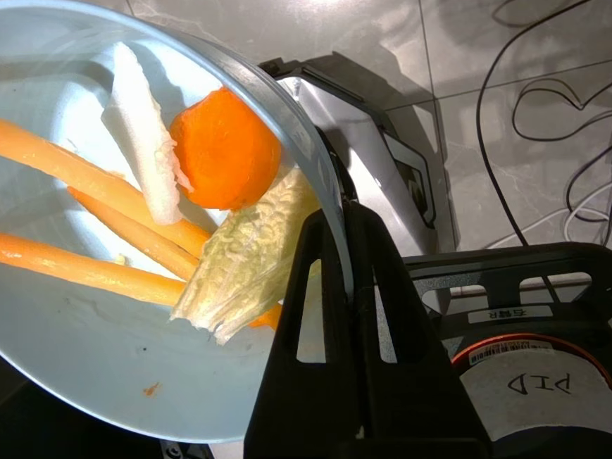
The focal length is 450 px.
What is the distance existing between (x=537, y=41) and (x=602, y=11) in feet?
0.385

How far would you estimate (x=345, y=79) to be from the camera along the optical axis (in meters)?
1.004

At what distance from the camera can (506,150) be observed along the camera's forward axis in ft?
3.339

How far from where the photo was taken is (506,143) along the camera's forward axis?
1010 mm

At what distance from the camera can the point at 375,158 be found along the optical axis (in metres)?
0.848

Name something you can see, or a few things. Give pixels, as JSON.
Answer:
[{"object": "dish", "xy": [64, 348]}]

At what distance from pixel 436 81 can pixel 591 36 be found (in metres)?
0.299

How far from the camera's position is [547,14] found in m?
0.875

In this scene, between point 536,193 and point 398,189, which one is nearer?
point 398,189

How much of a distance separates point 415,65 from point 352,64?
0.135 metres

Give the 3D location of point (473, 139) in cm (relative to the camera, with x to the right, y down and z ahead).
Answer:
(37.9, -20.2, 102.0)

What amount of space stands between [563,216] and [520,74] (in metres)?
0.364

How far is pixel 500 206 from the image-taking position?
108.9 centimetres

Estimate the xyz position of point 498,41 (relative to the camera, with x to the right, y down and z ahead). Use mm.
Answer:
(389, -381, 914)

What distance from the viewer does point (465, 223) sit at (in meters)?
1.127

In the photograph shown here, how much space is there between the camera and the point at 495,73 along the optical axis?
3.097 ft
